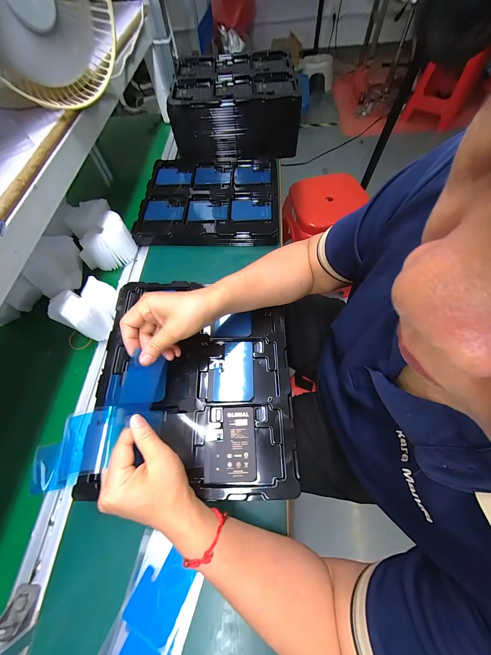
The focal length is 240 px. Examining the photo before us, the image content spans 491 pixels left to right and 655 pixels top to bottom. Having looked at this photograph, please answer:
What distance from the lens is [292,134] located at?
1.990 ft

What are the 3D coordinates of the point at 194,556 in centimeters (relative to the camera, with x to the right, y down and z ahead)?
(-4.9, 21.9, 23.1)

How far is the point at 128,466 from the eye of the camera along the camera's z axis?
0.774 feet

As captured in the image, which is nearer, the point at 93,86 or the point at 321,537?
the point at 93,86

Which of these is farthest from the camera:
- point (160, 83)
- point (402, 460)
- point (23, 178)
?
point (160, 83)

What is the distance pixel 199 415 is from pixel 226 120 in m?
0.669

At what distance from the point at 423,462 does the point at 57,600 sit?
1.542 ft

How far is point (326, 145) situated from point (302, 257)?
6.356 feet

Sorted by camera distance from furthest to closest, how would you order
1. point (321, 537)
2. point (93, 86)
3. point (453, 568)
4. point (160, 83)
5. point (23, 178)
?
point (160, 83), point (321, 537), point (93, 86), point (23, 178), point (453, 568)

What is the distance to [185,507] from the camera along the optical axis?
0.777ft

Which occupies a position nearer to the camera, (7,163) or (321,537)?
(7,163)

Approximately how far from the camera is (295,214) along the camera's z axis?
94.1 centimetres

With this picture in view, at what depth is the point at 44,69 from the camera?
349mm

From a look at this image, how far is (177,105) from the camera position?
571 mm

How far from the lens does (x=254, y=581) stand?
23.4 centimetres

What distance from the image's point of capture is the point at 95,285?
442mm

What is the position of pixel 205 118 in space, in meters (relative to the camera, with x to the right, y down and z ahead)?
(-0.094, -0.499, 0.577)

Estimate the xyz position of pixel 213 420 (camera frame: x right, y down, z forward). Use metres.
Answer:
(-0.045, 0.130, 0.339)

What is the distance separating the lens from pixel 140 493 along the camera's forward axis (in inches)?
8.85

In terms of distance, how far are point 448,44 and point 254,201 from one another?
0.720m

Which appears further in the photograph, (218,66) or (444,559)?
(218,66)

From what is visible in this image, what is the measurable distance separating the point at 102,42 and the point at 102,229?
0.894ft

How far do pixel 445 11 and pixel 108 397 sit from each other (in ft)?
3.750
